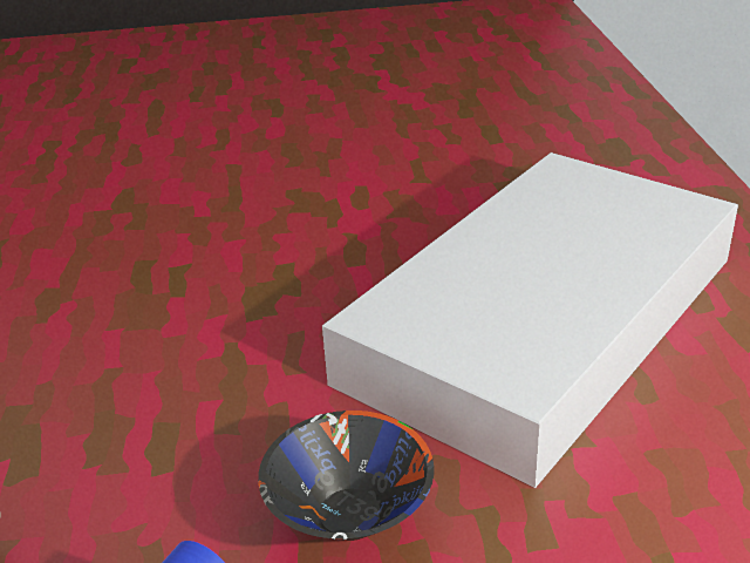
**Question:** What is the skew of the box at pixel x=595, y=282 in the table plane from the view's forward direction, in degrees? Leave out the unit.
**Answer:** 40

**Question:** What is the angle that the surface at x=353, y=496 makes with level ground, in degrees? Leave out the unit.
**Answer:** 0

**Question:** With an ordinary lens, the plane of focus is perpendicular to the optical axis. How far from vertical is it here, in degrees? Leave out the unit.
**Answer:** 34

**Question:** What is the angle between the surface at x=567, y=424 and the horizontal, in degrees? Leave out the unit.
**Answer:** 90

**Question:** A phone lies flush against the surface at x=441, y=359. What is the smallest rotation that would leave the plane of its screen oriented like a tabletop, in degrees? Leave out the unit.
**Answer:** 0

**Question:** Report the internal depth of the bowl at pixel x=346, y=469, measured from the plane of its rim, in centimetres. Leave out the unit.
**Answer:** 3

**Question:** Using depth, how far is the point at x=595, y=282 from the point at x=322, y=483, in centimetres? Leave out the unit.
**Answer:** 19

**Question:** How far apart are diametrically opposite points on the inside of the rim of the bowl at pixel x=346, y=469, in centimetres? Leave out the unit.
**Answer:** 7

